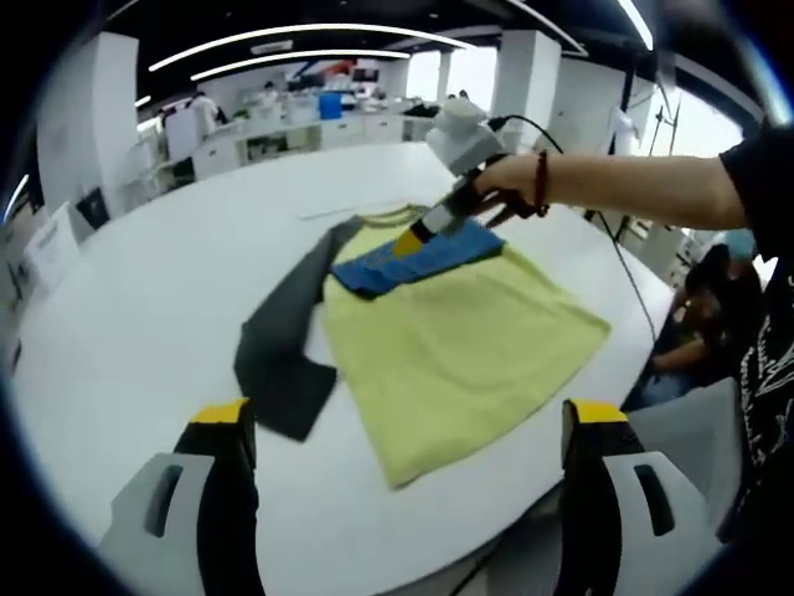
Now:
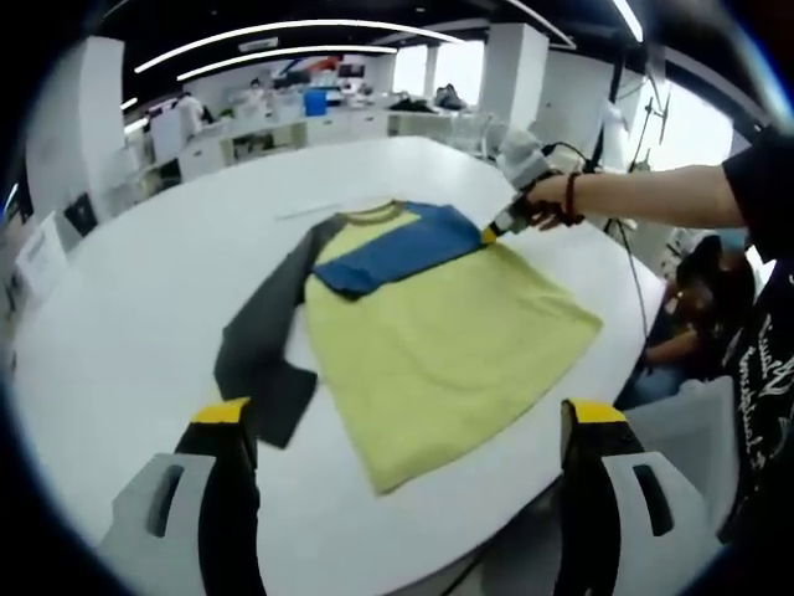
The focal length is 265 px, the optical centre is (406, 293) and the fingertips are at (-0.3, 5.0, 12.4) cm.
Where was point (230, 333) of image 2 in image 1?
[249, 329]
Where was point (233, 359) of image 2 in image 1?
[253, 354]
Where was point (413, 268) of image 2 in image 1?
[428, 271]
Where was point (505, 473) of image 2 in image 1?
[515, 471]
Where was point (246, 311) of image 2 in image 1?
[265, 307]
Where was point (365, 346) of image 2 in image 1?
[382, 344]
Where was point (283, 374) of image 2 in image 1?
[303, 369]
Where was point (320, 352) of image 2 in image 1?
[339, 348]
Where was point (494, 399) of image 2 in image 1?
[506, 398]
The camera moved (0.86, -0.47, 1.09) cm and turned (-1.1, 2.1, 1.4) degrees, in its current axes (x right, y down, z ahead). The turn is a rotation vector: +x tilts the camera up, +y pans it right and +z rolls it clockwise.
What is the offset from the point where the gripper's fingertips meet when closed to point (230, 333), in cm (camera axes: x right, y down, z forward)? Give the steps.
Same point in image 1: (249, 329)
Lens distortion: too large to triangulate
Depth: about 26.6 cm
Right of the camera: about -21.4 cm
Down from the camera: about 4.8 cm
Offset = (right, down, depth) - fingertips = (-21.4, 4.8, 26.6) - (-0.3, 5.0, 12.4) = (-21.1, -0.2, 14.2) cm
Between the fingers? no
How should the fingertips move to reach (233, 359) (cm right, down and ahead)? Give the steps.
Same point in image 1: (253, 354)
Lens distortion: too large to triangulate
Depth: about 24.2 cm
Right of the camera: about -19.2 cm
Down from the camera: about 7.3 cm
Offset = (right, down, depth) - fingertips = (-19.2, 7.3, 24.2) - (-0.3, 5.0, 12.4) = (-18.9, 2.3, 11.8) cm
Between the fingers? no
